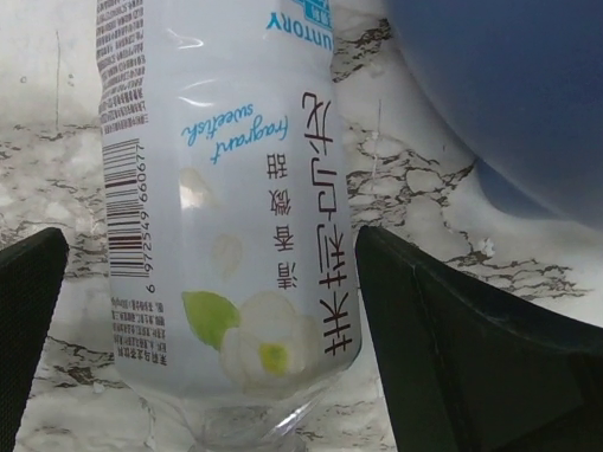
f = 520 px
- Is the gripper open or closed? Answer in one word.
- Open
- Fingertips: closer than 100 millimeters to the white-labelled bottle located at x=225, y=121?
- Yes
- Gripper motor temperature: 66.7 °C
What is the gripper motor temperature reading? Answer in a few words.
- 66.7 °C
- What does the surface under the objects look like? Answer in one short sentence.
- It is a white surface with a grey and brown marble-like pattern.
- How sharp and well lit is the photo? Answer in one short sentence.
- The photo is evenly lit and mostly clear, though slightly soft.
